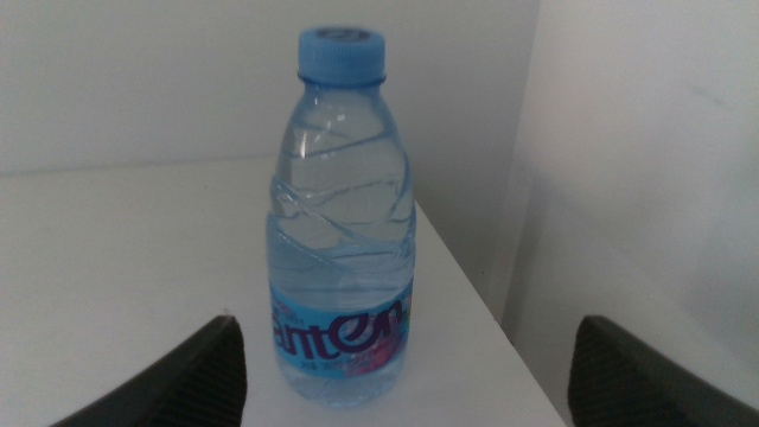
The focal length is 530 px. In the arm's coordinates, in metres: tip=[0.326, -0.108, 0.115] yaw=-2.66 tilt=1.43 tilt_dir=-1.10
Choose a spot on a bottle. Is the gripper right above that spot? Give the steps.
Bottle: at (342, 225)
Spot straight below the gripper: below the image
Offset right in the image ~ -0.019 m
Offset up in the image ~ 0.095 m
Image right, in the arm's axes = (cos(yaw), sin(yaw)) = (cos(-2.66), sin(-2.66)) = (-0.886, -0.463)
Image up, in the arm's axes = (-sin(yaw), cos(yaw)) = (0.463, -0.886)
Move = offset right * image right + offset up * image up = -0.019 * (-0.886, -0.463) + 0.095 * (0.463, -0.886) = (0.061, -0.075) m
New position = tip + move = (0.326, -0.108) + (0.061, -0.075) = (0.387, -0.183) m
Length of the move = sqrt(0.061**2 + (-0.075)**2) = 0.097 m
Lined up (within 0.02 m)? 0.097 >= 0.02, so no
